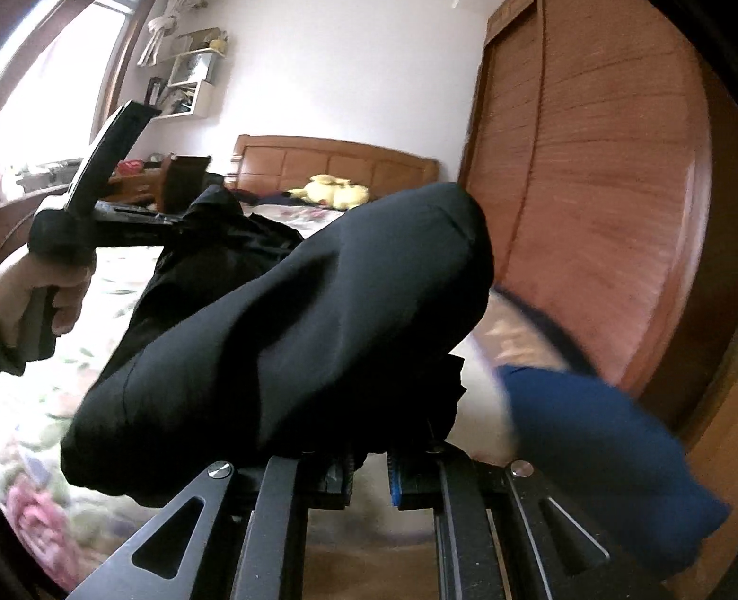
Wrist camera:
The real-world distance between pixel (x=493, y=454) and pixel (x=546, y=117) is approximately 39.4 inches.
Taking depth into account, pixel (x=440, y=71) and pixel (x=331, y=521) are 92.4 inches apart.
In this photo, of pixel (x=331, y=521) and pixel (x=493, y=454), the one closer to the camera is pixel (x=331, y=521).
